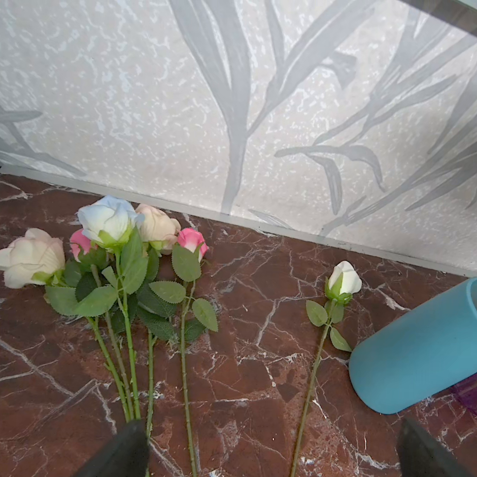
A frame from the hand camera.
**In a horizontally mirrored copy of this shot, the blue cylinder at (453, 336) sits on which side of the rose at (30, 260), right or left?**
left

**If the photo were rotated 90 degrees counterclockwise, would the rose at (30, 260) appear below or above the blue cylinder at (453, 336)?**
below

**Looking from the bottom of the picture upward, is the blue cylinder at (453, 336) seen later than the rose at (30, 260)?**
no

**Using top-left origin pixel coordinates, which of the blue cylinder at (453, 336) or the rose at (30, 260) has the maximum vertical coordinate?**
the blue cylinder

